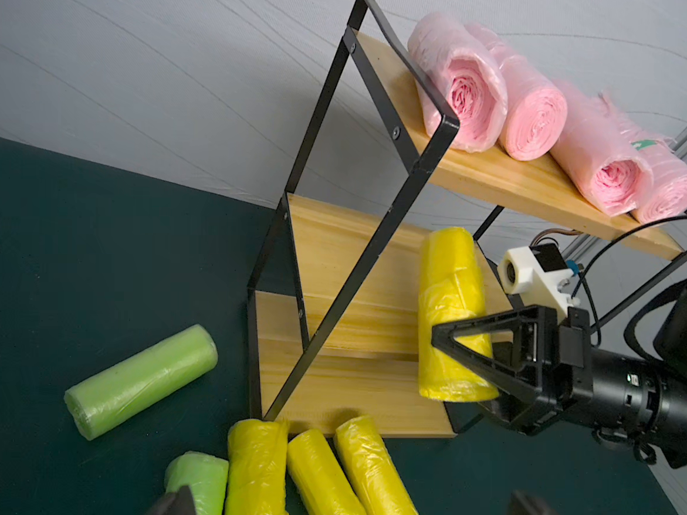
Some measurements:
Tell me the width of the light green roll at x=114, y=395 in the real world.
about 4.8 centimetres
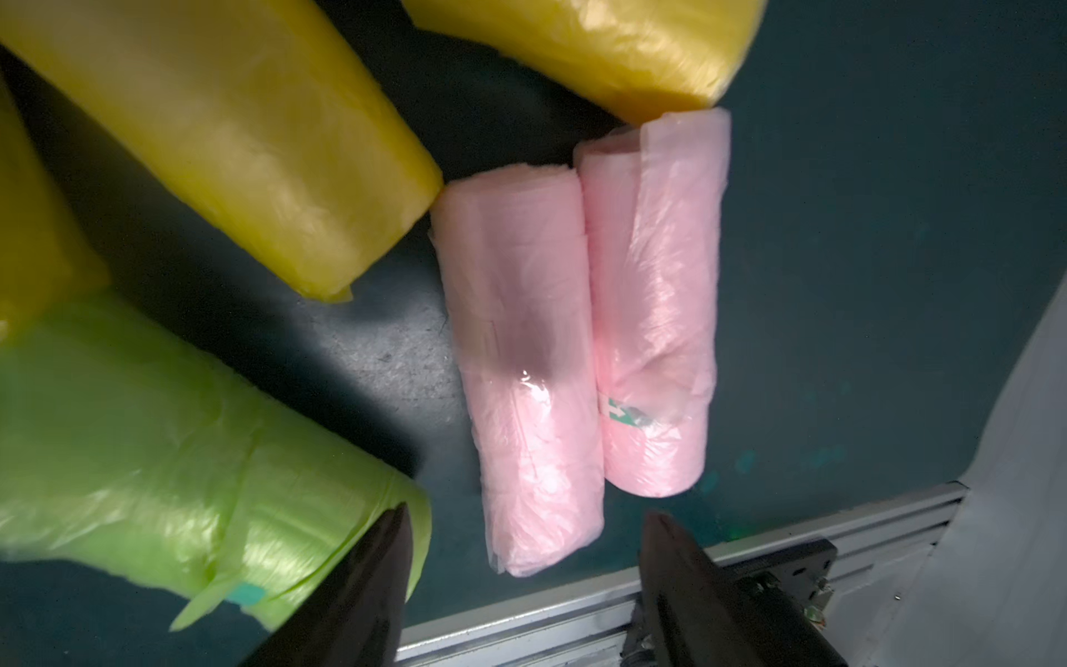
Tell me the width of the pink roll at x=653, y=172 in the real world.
about 4.4 centimetres
